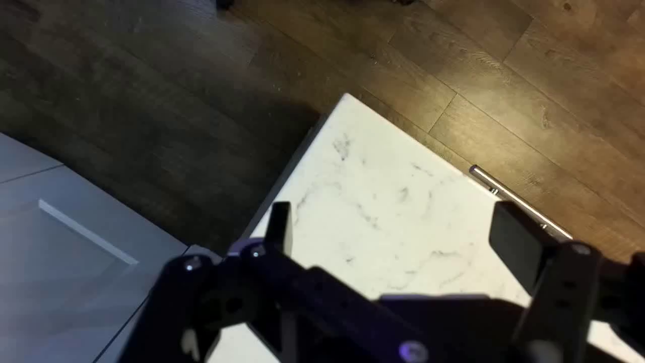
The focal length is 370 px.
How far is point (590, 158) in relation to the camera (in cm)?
118.7

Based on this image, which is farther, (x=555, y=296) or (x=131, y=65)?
(x=131, y=65)

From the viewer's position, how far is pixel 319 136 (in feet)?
0.908

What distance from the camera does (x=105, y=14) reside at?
1.058m

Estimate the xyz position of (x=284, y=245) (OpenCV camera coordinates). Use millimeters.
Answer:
(-14, 22, 130)

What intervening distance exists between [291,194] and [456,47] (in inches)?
40.06

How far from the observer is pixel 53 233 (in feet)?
2.902

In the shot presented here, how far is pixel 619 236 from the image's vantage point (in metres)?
1.240

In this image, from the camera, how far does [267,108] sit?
1120mm

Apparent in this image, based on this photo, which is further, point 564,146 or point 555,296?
point 564,146

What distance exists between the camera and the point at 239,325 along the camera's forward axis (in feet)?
1.019

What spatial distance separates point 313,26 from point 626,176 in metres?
1.108

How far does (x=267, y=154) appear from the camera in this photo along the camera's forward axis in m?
1.145

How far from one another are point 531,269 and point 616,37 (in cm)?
135.2

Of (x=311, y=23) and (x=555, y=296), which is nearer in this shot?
(x=555, y=296)

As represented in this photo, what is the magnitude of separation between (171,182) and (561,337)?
1.197 metres

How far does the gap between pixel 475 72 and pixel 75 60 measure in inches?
46.75

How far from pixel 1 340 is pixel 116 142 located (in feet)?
2.073

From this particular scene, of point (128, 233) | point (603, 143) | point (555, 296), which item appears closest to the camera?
point (555, 296)

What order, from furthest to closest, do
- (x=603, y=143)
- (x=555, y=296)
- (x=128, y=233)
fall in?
(x=603, y=143), (x=128, y=233), (x=555, y=296)

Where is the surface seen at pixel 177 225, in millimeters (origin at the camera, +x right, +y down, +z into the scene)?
(-467, 137, 1175)

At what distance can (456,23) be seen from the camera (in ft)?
3.608

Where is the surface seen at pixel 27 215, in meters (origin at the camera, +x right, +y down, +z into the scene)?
(-0.708, 0.078, 0.882)
